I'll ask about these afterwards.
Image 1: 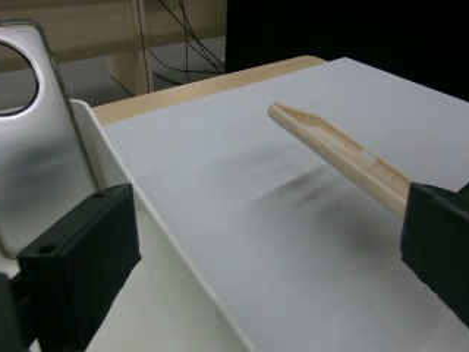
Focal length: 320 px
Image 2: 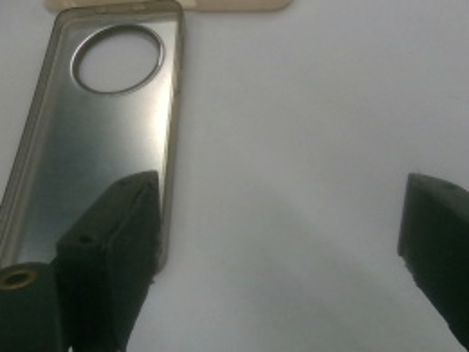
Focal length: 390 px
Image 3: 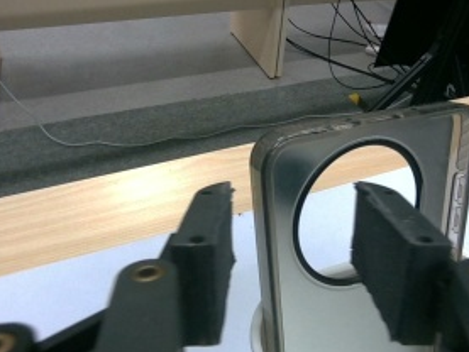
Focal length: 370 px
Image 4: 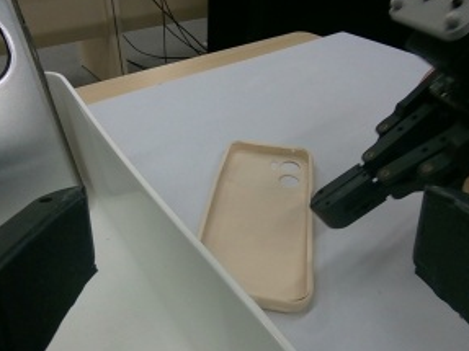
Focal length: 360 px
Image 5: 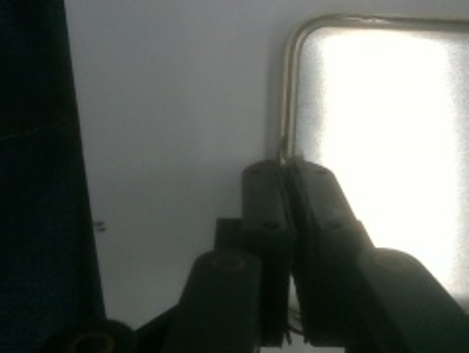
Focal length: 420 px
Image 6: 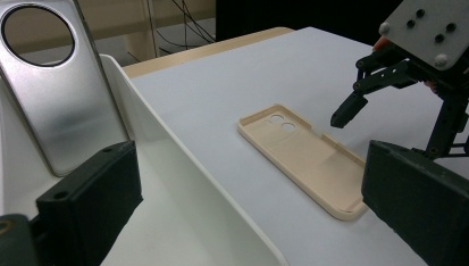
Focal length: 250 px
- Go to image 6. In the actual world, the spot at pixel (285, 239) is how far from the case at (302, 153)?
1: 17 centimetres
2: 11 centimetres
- 2
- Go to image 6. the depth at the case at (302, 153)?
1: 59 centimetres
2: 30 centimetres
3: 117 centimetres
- 2
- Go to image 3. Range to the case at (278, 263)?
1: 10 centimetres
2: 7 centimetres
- 1
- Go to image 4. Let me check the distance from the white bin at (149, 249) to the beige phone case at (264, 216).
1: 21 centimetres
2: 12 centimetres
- 2
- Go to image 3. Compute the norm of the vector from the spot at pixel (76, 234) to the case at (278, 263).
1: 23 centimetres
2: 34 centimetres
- 1
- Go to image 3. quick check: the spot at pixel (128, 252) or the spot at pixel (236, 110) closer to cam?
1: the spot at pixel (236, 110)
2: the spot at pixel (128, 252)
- 2
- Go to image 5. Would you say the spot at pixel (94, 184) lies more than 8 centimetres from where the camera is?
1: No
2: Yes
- 2
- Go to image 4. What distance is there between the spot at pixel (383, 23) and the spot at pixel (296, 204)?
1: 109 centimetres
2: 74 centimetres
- 1
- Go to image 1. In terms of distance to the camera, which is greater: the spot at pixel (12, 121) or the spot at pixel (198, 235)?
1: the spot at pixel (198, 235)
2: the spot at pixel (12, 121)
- 1
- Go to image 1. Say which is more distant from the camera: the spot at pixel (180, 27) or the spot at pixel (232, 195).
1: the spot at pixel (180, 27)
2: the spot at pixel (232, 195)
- 1
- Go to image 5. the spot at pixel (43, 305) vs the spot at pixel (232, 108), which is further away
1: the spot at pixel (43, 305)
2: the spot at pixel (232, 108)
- 1
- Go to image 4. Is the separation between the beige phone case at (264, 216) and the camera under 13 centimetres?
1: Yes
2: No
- 2
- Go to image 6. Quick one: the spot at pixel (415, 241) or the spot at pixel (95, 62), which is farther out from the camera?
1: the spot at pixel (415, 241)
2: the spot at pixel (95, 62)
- 2
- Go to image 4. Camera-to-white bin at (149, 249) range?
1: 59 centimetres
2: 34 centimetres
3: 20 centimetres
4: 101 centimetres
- 3
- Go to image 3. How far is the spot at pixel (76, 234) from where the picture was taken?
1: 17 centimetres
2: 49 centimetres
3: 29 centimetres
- 3
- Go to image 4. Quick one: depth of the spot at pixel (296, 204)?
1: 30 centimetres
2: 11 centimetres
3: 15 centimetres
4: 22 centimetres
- 1
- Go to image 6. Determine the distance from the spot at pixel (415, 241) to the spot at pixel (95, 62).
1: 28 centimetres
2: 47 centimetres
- 1
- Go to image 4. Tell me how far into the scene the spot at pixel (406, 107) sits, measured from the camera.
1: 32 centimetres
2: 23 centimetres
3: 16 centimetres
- 2
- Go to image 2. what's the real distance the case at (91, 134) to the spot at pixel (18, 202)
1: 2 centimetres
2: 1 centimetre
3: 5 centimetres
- 3
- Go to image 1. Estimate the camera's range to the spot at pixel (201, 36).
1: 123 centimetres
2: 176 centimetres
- 2
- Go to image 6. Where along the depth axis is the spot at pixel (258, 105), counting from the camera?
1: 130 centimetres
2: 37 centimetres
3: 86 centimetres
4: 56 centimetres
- 2
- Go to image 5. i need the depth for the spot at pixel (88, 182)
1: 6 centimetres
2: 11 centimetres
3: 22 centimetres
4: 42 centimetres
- 2
